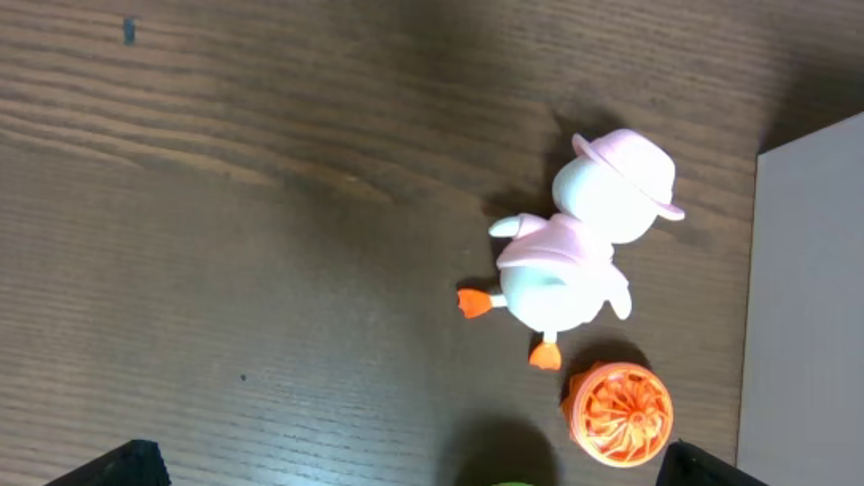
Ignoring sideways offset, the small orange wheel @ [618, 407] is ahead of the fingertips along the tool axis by 5.3 inches.
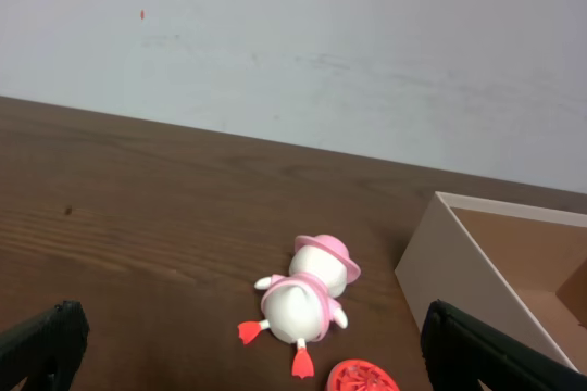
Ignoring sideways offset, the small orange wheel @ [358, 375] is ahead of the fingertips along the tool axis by 3.7 inches.
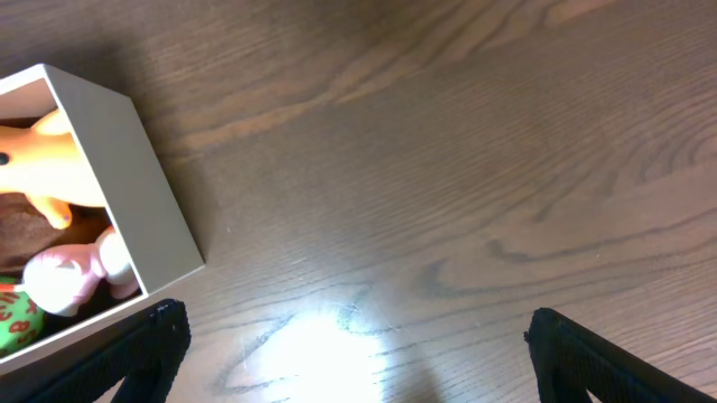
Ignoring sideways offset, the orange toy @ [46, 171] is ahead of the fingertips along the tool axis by 7.9 inches.
